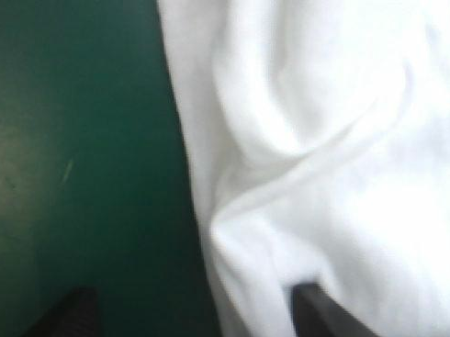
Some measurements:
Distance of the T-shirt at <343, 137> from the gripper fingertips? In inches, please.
2.3 in.
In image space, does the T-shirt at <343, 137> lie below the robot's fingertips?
No.
